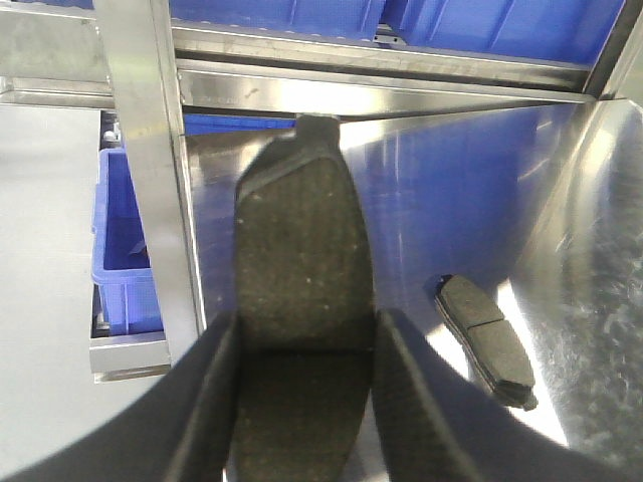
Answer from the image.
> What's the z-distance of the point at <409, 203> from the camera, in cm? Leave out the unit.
48.3
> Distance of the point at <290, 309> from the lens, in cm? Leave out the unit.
11.1
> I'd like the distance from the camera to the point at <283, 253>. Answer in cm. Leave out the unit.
10.9
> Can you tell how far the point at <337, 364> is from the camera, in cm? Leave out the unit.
11.4
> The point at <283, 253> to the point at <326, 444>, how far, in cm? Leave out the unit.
4.7
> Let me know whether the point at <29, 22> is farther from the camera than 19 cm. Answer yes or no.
yes
